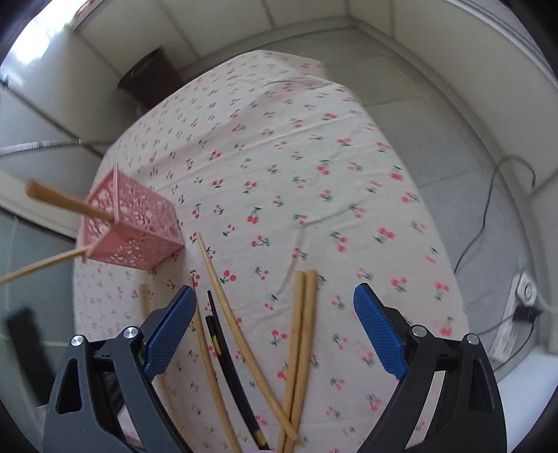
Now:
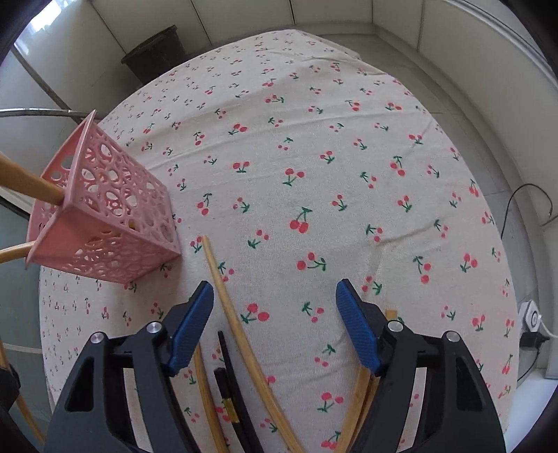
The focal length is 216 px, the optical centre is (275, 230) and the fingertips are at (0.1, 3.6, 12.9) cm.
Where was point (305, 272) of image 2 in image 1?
[256, 248]
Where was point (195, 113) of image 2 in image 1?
[185, 144]
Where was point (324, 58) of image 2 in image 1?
[278, 80]
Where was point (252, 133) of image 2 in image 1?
[224, 158]
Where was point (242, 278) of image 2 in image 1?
[220, 255]
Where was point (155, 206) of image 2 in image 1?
[165, 216]
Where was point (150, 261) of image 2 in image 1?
[165, 251]
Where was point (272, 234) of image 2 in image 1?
[237, 226]
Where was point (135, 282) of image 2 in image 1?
[155, 269]
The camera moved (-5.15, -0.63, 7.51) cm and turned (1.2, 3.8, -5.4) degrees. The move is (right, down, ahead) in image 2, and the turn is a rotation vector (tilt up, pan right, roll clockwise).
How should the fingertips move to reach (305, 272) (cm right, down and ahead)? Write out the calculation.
Same point in image 1: (256, 248)
Lens distortion: small
With the camera's turn undone = (256, 248) rotated by (-1.2, -3.8, 5.4) degrees = (240, 250)
Parallax in x = 240 - 305 = -65 px
Pixels from centre = 240 - 275 = -35 px
Depth = (focal length × move right - pixels from centre × move ahead) / parallax = (216 × (-5.15) - (-35) × 7.51) / (-65) = (-1112.4 - (-262.85)) / (-65) = -849.55 / (-65) = 13.1 cm
Right of the camera = (x - centre x) × depth / focal length = (305 - 275) × 13.1 / 216 = 1.8 cm
Down from the camera = (y - centre y) × depth / focal length = (272 - 230) × 13.1 / 216 = 2.5 cm
Offset = (right, down, depth) - fingertips = (1.8, 2.5, 13.1) - (0.1, 3.6, 12.9) = (1.7, -1.1, 0.2) cm
Is that point where the fingertips would close? yes
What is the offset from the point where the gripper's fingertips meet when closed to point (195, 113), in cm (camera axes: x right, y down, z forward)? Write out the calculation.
Same point in image 1: (185, 144)
Lens distortion: too large to triangulate
Depth by eye ≈ 19.7 cm
Right of the camera ≈ -8.7 cm
Down from the camera ≈ -12.7 cm
Offset = (right, down, depth) - fingertips = (-8.7, -12.7, 19.7) - (0.1, 3.6, 12.9) = (-8.8, -16.3, 6.8) cm
Is that point where the fingertips would close? no
